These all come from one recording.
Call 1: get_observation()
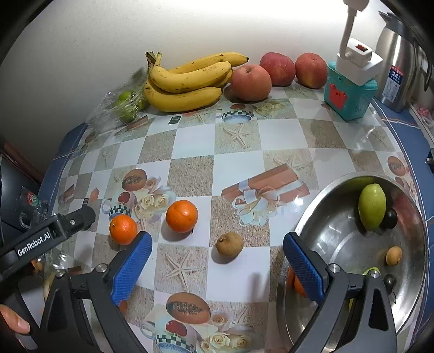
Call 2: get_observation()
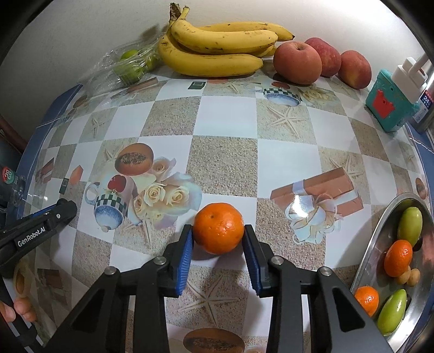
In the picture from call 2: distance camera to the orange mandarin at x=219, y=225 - 10.3 cm
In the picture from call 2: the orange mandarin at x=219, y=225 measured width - 3.4 cm
